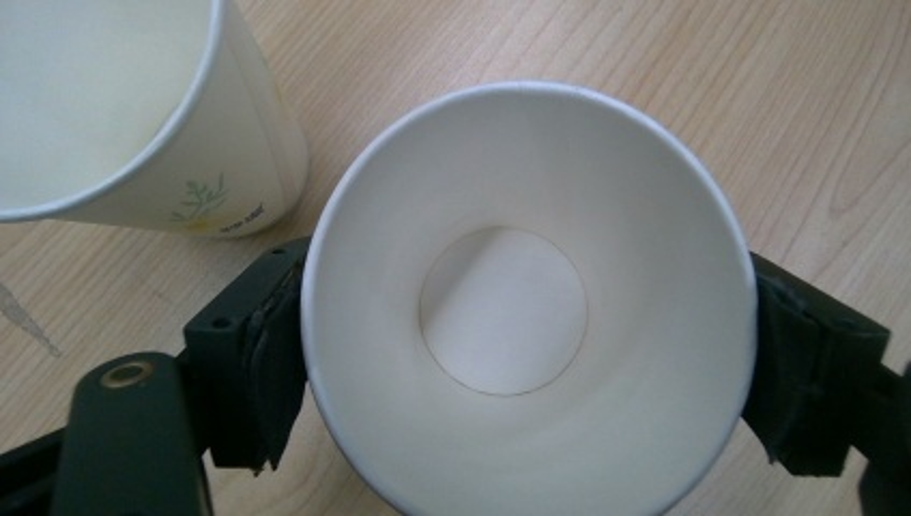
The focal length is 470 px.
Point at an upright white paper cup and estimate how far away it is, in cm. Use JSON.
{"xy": [527, 323], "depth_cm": 14.0}
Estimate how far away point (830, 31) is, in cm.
16.2
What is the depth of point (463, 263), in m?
0.14
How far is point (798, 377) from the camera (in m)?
0.07
